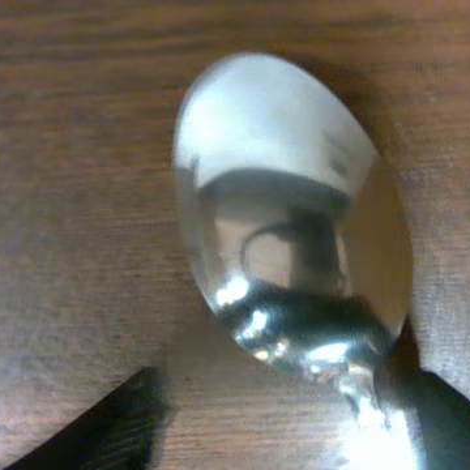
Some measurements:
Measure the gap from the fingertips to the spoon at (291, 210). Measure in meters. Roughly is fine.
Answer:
0.04
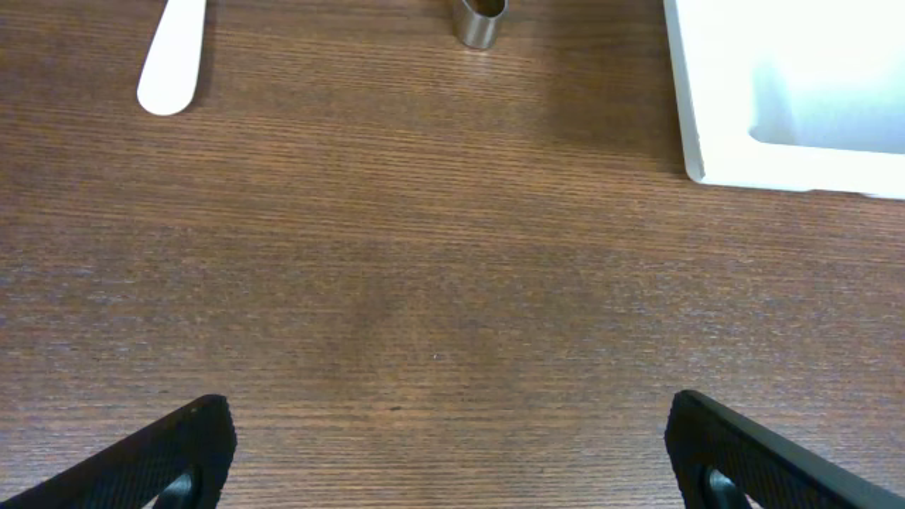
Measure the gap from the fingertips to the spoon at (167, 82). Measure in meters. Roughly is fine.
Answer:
0.19
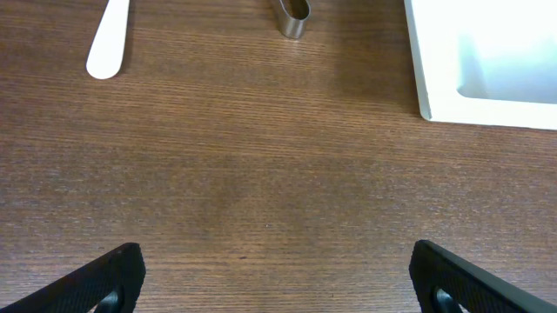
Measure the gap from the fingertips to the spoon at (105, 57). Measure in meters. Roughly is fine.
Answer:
0.19
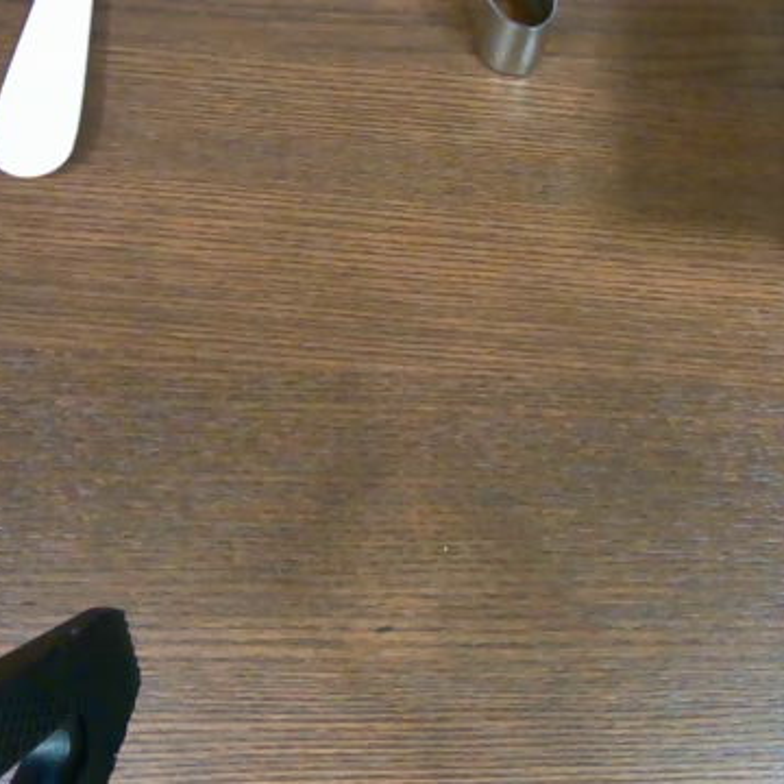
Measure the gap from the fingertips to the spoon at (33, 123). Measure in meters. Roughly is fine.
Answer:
0.19
